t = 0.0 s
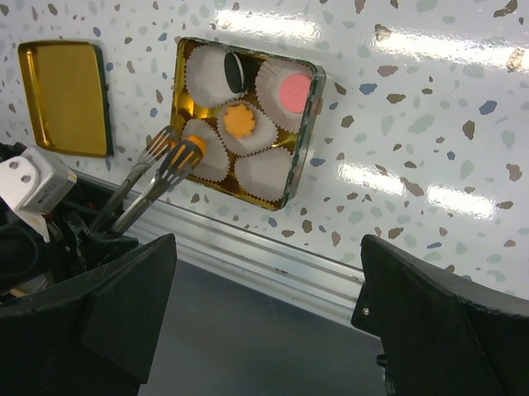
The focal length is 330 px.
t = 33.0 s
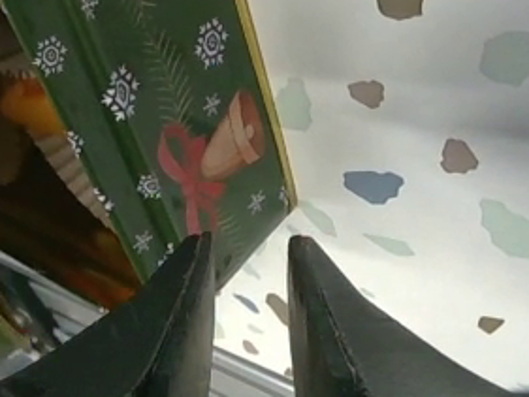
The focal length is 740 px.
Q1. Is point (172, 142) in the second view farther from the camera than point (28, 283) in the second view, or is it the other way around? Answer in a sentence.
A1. The more distant is point (28, 283) in the second view.

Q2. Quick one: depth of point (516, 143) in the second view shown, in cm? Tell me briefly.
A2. Depth: 14.9 cm.

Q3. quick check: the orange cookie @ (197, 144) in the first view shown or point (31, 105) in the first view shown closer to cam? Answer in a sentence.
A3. The orange cookie @ (197, 144) in the first view shown is closer to the camera.

